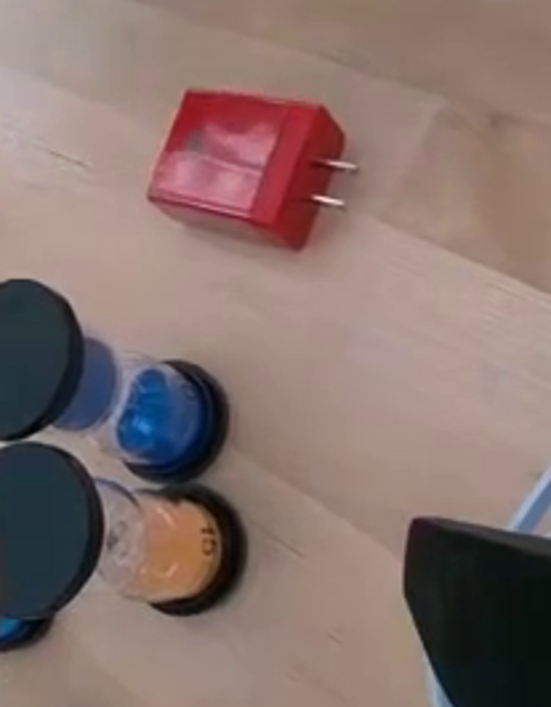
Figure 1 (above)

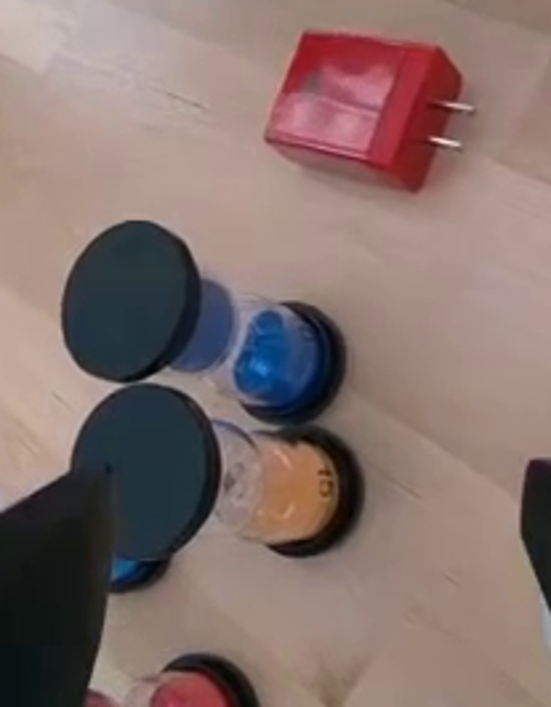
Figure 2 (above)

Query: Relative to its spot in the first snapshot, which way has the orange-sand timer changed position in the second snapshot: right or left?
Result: right
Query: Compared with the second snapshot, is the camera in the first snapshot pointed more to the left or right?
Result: right
